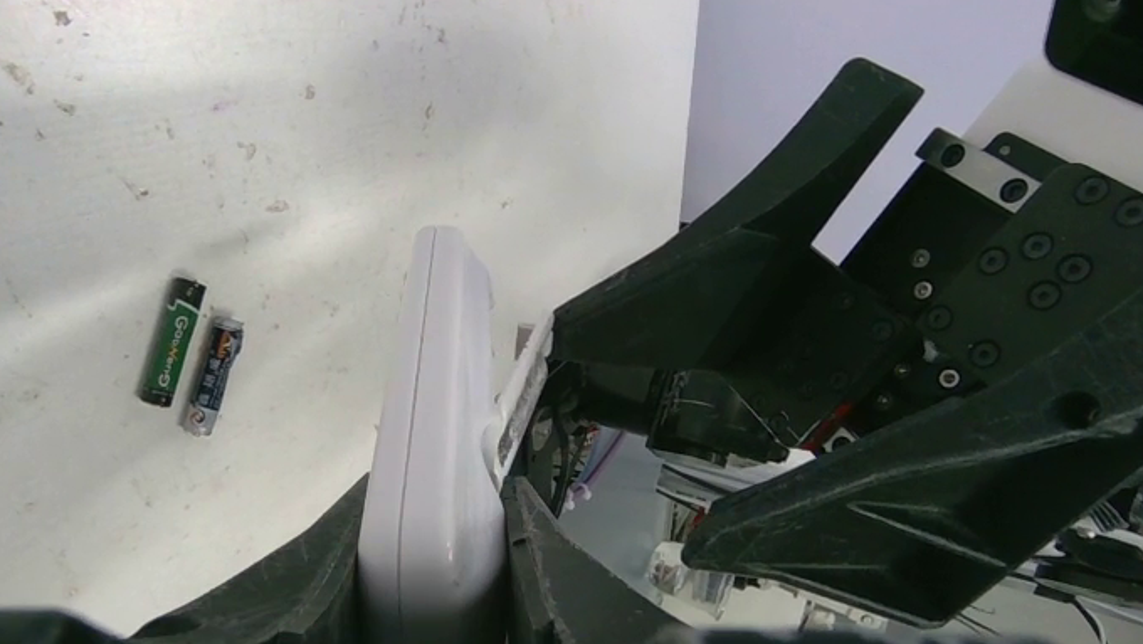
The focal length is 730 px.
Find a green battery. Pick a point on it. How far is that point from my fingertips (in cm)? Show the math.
Where the fingertips would meet: pixel (449, 487), depth ≈ 14.9 cm
Green battery: pixel (184, 290), depth ≈ 23.8 cm
Forward = object depth - fingertip depth = 23.8 - 14.9 = 8.9 cm
Right of the fingertips ≈ -9.0 cm
Down from the fingertips ≈ -5.4 cm
Distance = √(forward² + right² + down²) = √(8.9² + (-9.0)² + (-5.4)²) = 13.8 cm
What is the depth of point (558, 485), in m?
0.572
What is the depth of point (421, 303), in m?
0.157
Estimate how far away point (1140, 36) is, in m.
0.166
